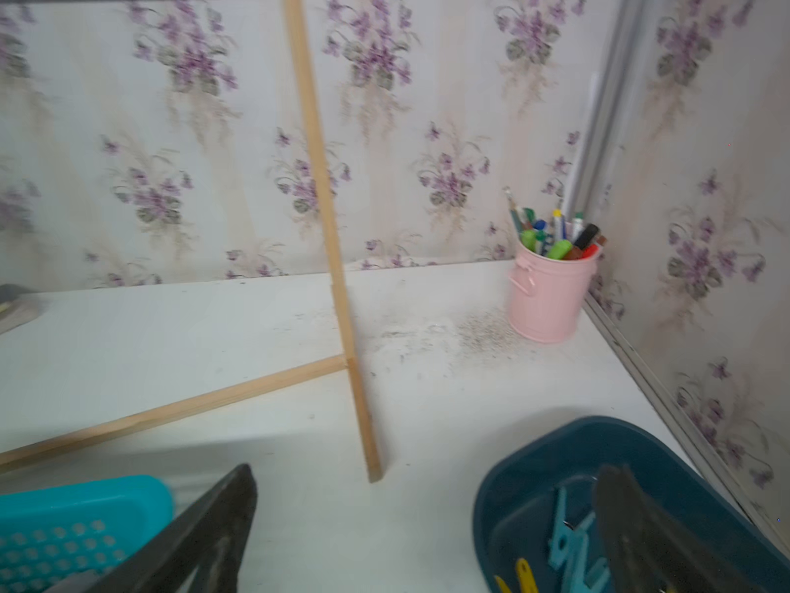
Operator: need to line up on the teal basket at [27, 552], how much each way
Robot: left: 24.3 cm, then down: 13.6 cm
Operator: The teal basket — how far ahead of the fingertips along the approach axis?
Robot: 5.2 cm
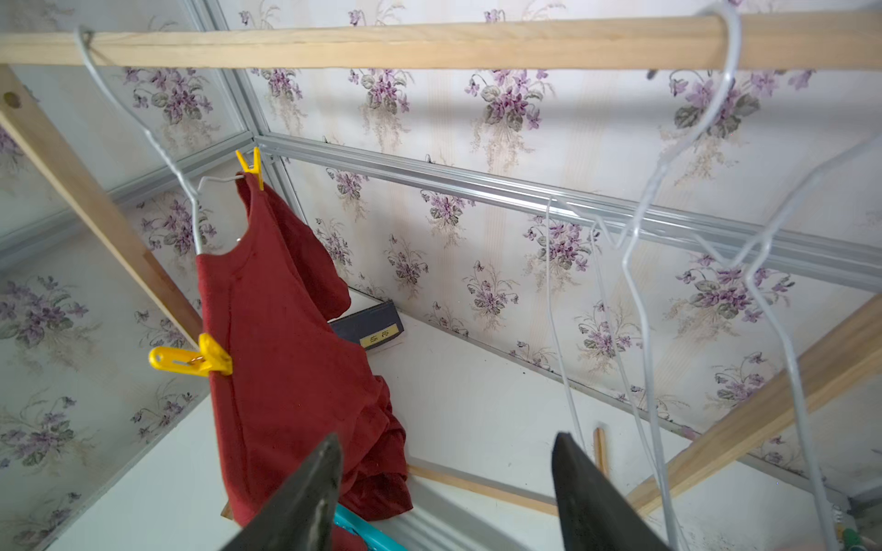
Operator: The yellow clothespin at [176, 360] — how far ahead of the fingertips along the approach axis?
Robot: 8.2 cm
